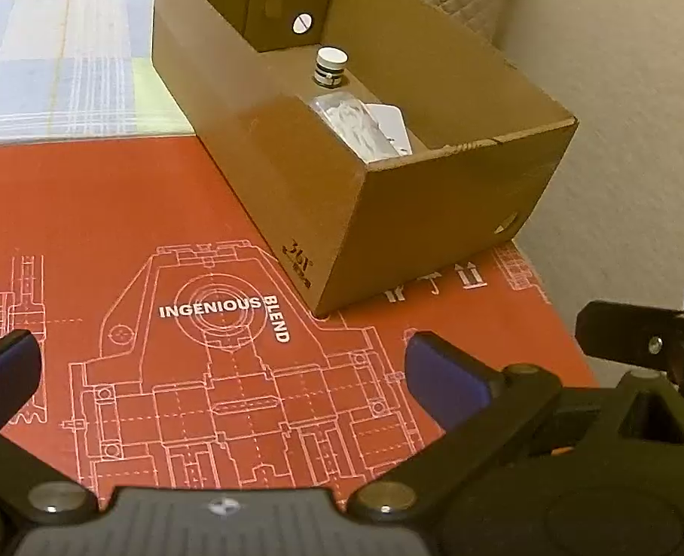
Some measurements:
What distance separates the surface at (171, 2) from the camera in cm?
About 43 cm.
Camera distance of the open cardboard box at (397, 188) in cm?
About 31 cm.
At what distance from the camera does the surface at (527, 252) appear in cm?
About 112 cm.
